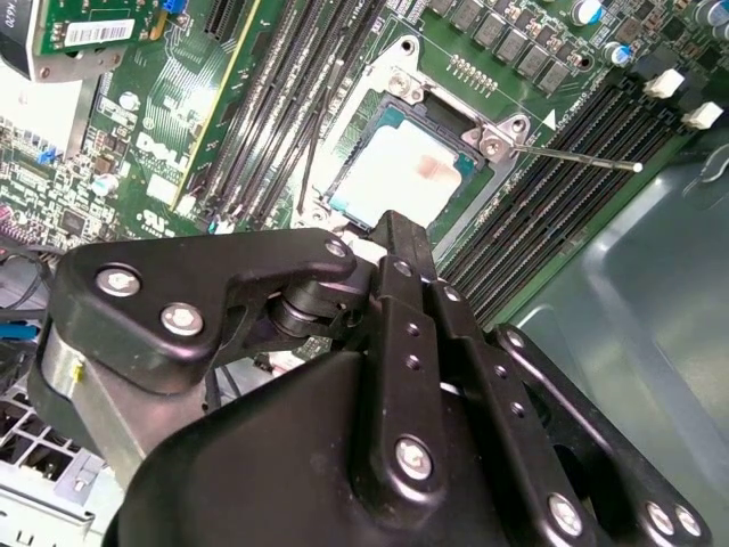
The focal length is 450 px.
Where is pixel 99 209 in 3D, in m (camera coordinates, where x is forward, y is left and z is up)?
(0.229, 0.134, 0.032)

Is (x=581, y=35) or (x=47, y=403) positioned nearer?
(x=47, y=403)

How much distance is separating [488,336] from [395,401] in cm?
5.8

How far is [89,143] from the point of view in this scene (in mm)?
212

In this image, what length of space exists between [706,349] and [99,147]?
0.256 m

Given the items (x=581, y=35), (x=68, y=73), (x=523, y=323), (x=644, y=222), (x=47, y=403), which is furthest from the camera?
(x=523, y=323)

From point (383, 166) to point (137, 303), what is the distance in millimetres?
143

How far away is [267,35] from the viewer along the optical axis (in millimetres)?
171

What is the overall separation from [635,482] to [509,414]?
3.0 cm

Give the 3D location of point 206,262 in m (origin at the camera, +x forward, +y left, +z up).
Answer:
(0.085, 0.029, 0.002)

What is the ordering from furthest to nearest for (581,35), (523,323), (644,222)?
(523,323)
(644,222)
(581,35)

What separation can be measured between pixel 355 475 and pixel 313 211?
0.162 meters

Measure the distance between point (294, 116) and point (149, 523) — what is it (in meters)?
0.173

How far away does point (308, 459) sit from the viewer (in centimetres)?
6.2

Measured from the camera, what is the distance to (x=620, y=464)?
0.292 feet

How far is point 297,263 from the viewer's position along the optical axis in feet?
0.329

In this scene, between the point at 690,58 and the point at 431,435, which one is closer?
the point at 431,435

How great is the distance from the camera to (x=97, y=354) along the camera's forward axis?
0.067 m

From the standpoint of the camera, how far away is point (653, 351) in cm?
15.5

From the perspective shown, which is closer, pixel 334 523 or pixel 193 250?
pixel 334 523

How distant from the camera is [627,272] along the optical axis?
0.186m

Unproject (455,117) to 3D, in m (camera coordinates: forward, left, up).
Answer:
(0.188, -0.039, 0.064)

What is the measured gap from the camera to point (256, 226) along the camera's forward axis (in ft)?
0.721
